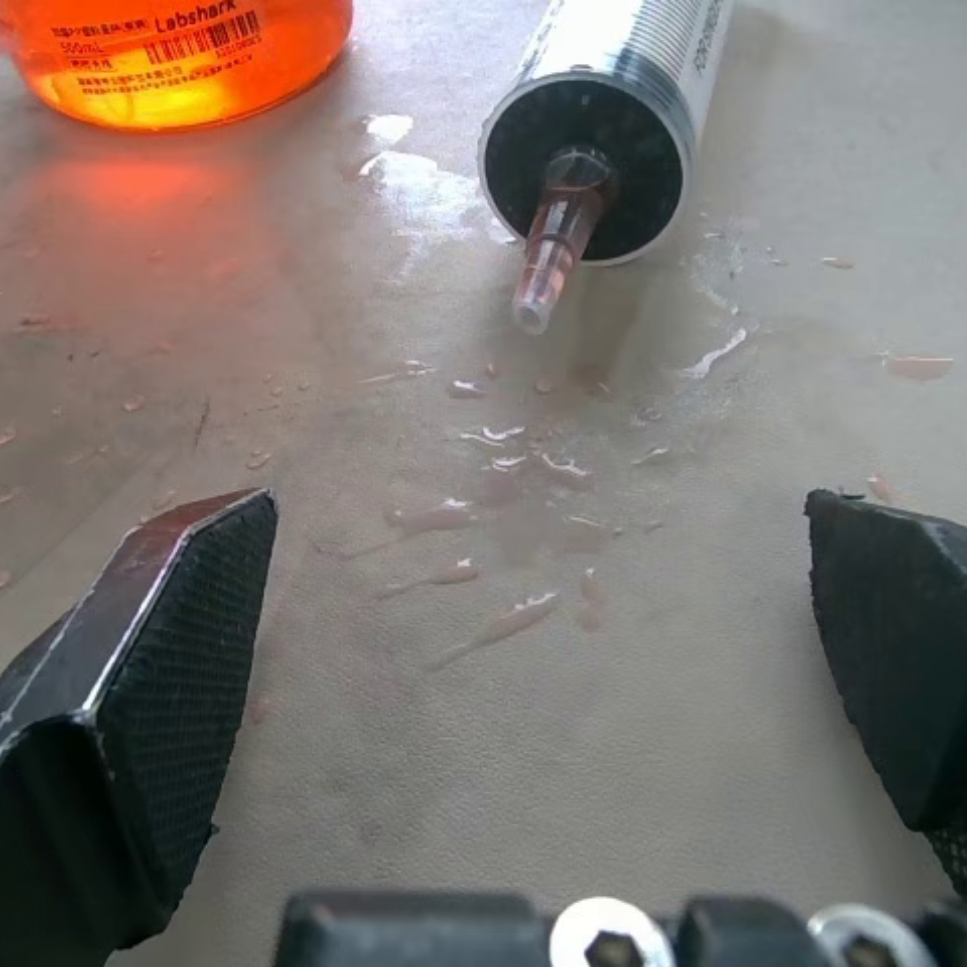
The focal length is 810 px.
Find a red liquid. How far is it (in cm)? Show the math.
Position in the image: (170, 51)
Opposite edges: (15, 65), (331, 65)
Span in pixels = 331 - 15 = 316 px
True span: about 6.8 cm
Distance = focal length * true span / span in pixels = 810 * 6.8 / 316 = 17.4 cm
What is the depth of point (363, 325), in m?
0.14
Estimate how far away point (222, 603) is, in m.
0.08
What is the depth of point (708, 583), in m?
0.11
